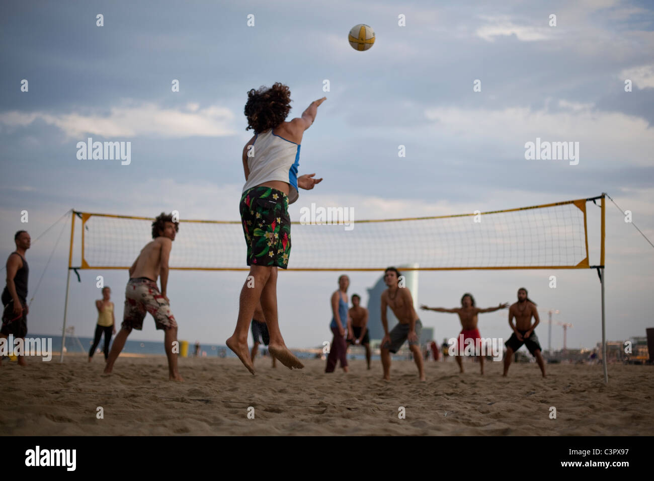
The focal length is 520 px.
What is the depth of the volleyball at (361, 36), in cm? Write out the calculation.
Opposite edges: (361, 23), (361, 51)
True span ≈ 25.3 cm
Apparent span = 51 - 23 = 28 px
Depth = focal length · true span / apparent span = 520 · 25.3 / 28 = 469.9 cm
